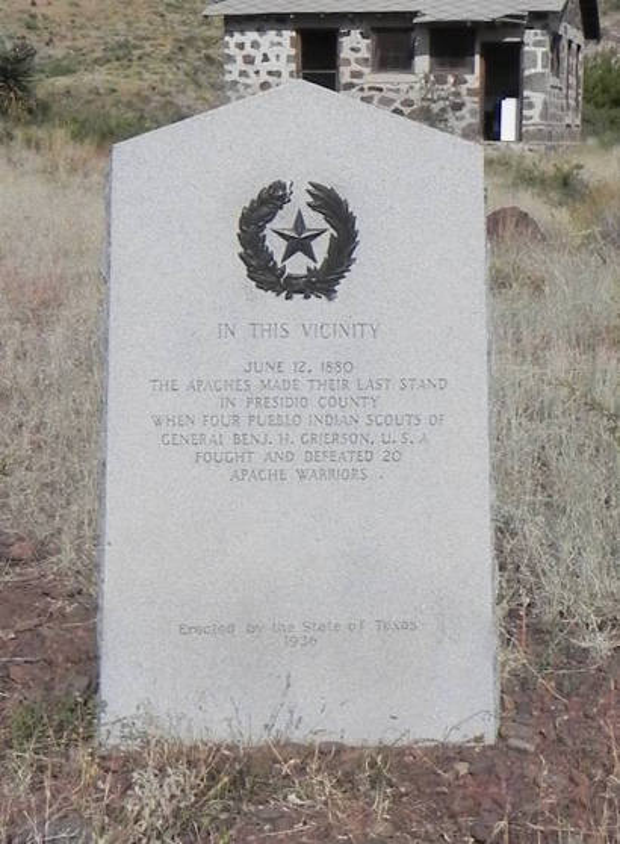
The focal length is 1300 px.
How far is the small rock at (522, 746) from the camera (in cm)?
357.8
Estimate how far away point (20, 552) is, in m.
4.719
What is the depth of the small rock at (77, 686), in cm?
381.5
